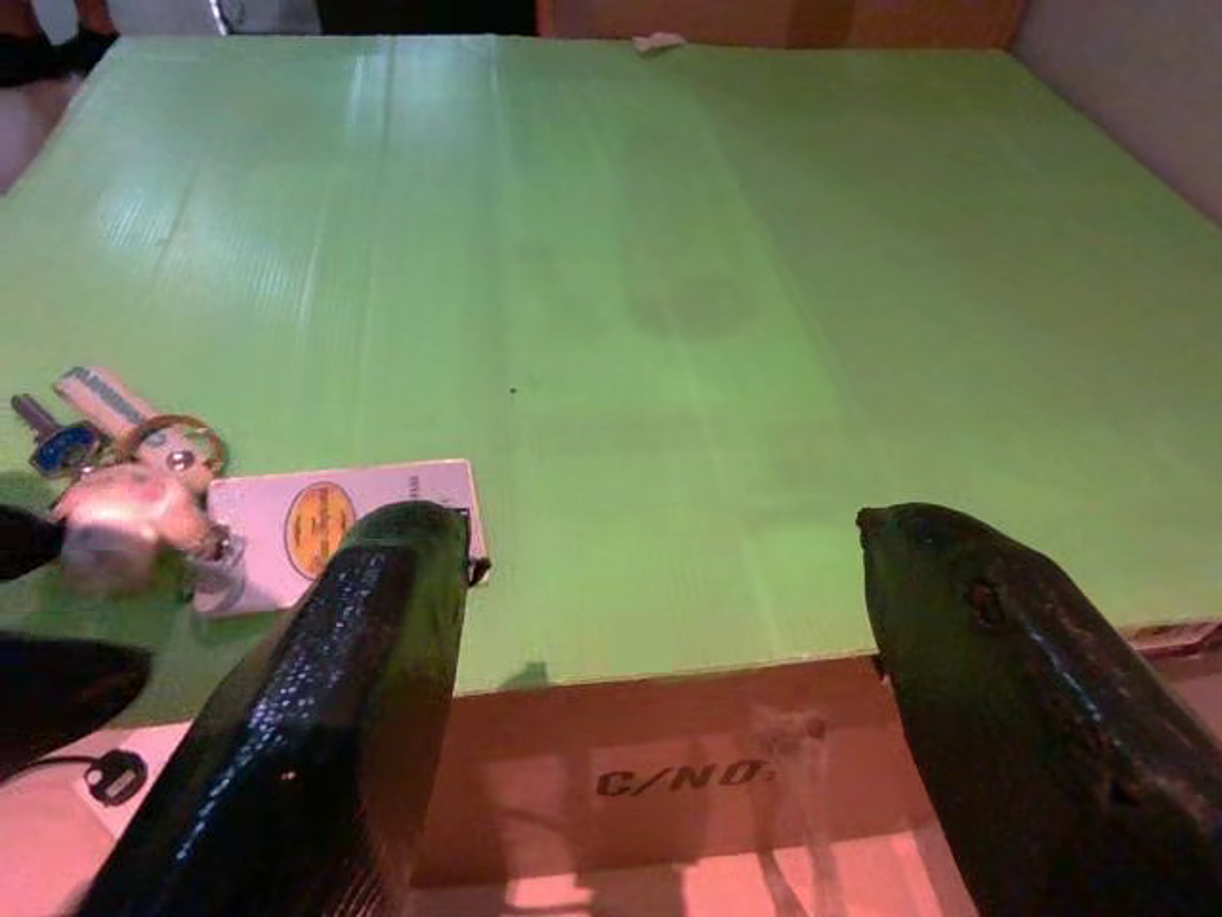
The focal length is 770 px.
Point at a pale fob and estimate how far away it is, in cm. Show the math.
Location: (125, 511)
Edges: (99, 470), (152, 574)
Span in pixels = √((152 - 99)² + (574 - 470)²) = 117 px
Actual span ≈ 3.3 cm
Distance from the camera = focal length · actual span / span in pixels = 770 · 3.3 / 117 = 21.7 cm
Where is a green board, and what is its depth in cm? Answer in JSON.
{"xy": [715, 300], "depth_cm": 32.6}
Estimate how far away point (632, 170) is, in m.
0.398
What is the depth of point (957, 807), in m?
0.079
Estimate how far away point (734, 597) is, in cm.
22.8
